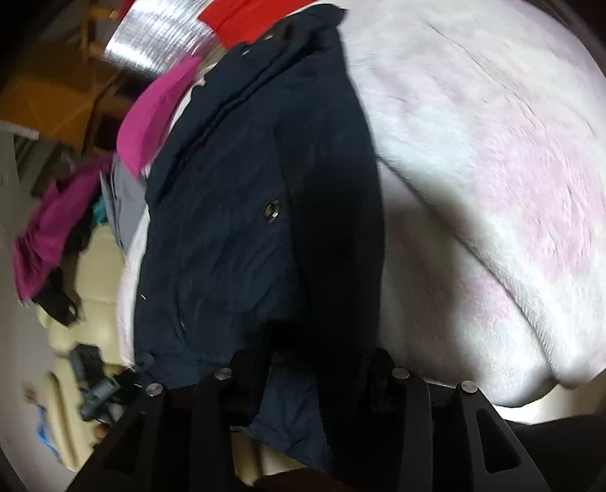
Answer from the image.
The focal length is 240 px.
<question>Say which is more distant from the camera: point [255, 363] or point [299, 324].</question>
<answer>point [299, 324]</answer>
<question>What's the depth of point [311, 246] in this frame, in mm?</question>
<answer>119</answer>
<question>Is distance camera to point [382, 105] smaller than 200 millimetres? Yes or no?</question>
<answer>yes</answer>
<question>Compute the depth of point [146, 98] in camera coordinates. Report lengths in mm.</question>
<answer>490</answer>
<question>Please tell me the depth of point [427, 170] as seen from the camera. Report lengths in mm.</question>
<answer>102</answer>
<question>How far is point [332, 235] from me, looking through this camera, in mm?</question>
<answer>115</answer>
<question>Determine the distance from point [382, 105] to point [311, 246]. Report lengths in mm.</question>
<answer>100</answer>
